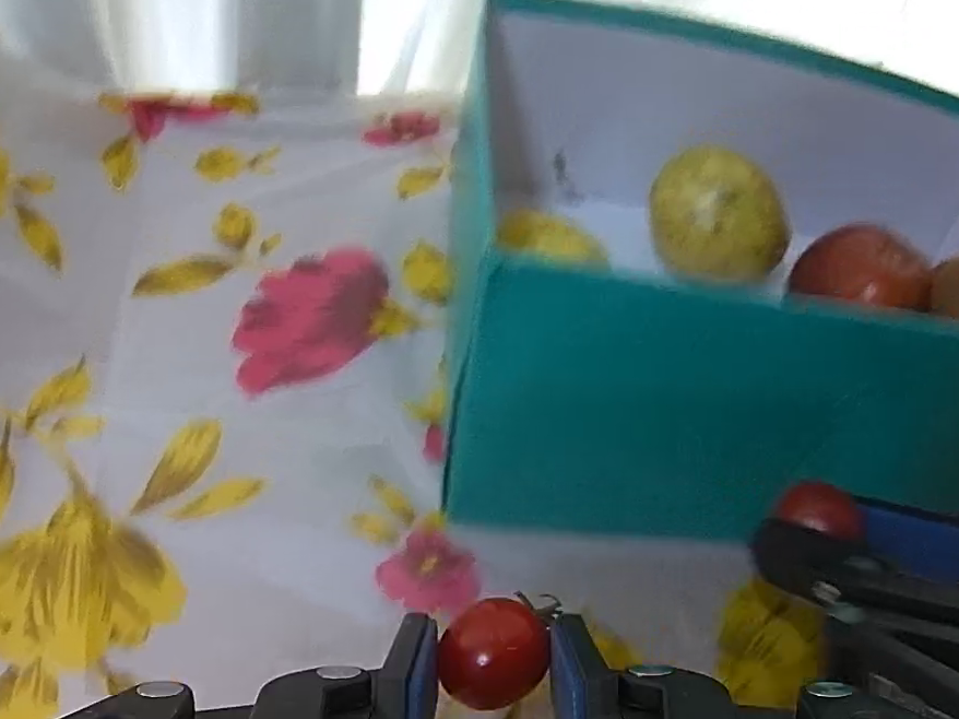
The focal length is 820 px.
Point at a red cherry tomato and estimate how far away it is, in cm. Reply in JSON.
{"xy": [494, 655], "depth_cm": 13.2}
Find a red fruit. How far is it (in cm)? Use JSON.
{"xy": [857, 269], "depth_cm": 31.8}
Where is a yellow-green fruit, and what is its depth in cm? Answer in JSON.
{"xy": [719, 224], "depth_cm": 33.7}
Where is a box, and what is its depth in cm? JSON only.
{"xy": [760, 415], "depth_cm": 22.4}
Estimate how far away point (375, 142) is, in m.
0.421
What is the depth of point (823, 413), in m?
0.222
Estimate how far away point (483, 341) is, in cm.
20.6
